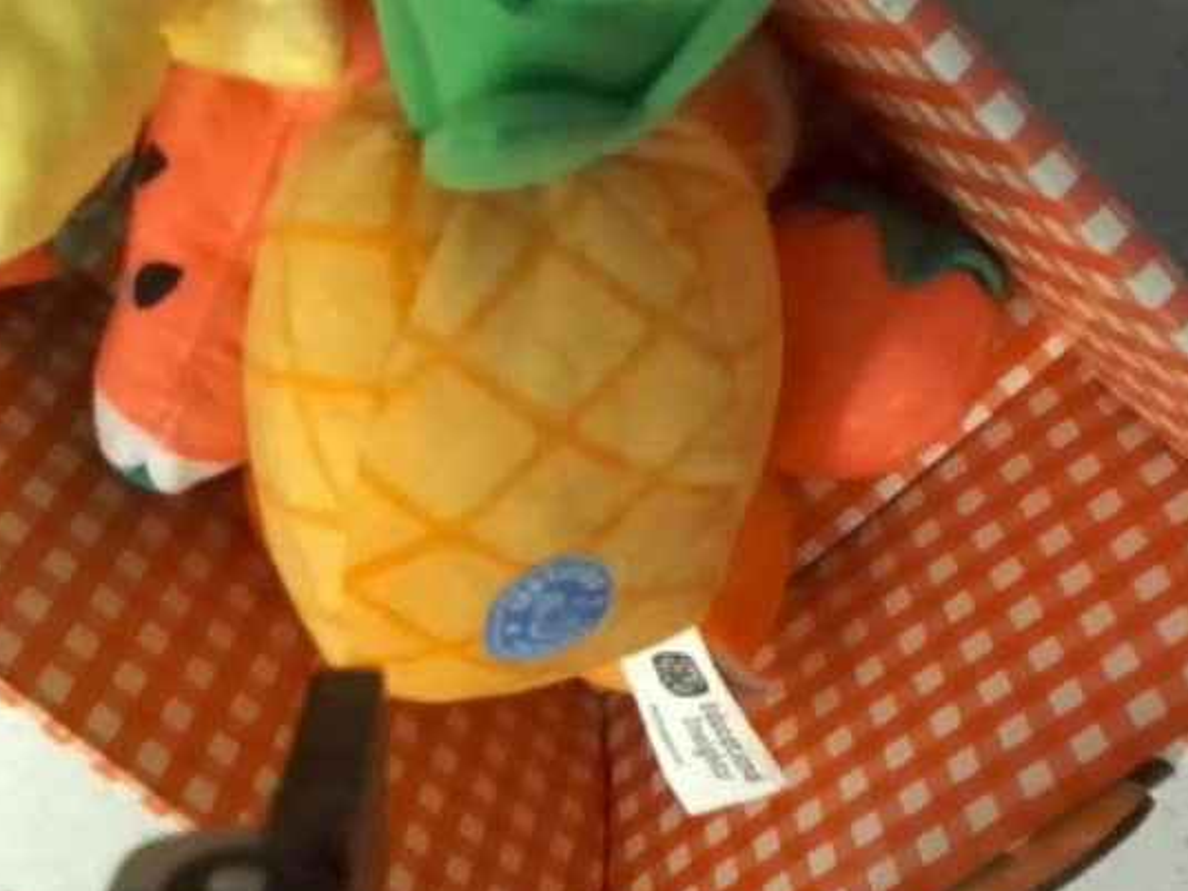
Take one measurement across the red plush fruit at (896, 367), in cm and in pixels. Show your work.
Actual span ~ 4.5 cm
Edges: (895, 471), (898, 209)
Span in pixels = sqrt((898 - 895)**2 + (471 - 209)**2) = 262 px
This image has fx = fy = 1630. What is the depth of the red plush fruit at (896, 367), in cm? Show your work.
Distance = focal length * actual span / span in pixels = 1630 * 4.5 / 262 = 28.0 cm
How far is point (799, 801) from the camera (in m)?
0.30
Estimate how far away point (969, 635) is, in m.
0.29
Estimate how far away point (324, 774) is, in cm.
13.4
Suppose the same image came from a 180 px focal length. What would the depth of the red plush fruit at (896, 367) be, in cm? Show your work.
Distance = focal length * actual span / span in pixels = 180 * 4.5 / 262 = 3.1 cm
